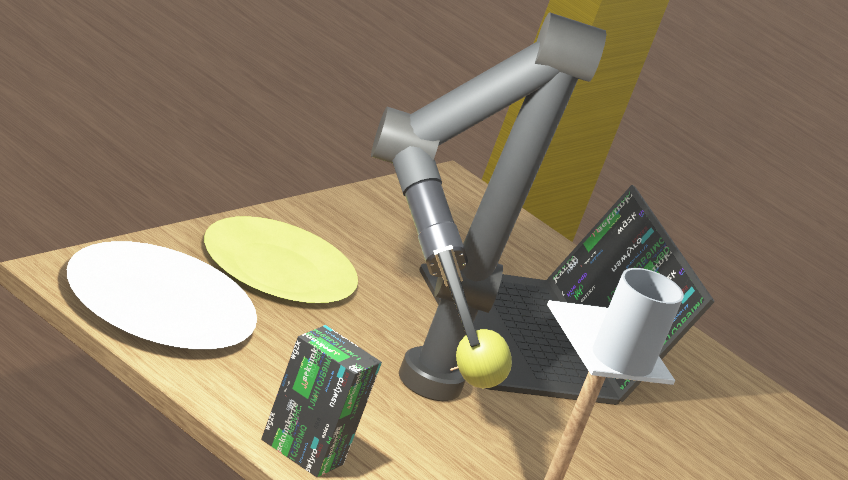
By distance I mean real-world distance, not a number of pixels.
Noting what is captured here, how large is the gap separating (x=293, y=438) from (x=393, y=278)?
58.6 cm

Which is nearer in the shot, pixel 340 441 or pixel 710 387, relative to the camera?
pixel 340 441

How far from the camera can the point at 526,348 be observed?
162.25 inches

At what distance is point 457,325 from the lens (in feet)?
12.778

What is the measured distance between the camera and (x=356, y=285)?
13.473 ft

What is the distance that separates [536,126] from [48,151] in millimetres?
2240

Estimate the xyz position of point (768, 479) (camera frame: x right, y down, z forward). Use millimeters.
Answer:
(479, 333, 4044)

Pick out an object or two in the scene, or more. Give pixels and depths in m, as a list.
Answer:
- box (321, 400): 3.628 m
- mug (637, 322): 3.452 m

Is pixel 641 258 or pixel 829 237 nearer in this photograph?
pixel 641 258

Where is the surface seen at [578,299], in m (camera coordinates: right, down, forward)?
(0.226, 0.087, 4.257)

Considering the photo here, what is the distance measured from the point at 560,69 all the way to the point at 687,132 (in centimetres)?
331.5

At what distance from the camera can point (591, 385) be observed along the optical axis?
3.569m

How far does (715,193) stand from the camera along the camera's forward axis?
6656mm

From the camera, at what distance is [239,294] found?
13.008ft

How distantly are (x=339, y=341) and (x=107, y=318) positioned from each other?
0.341 meters

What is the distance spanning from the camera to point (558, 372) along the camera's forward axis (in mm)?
4089

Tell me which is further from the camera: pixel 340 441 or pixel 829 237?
pixel 829 237

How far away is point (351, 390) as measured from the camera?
3.607 metres
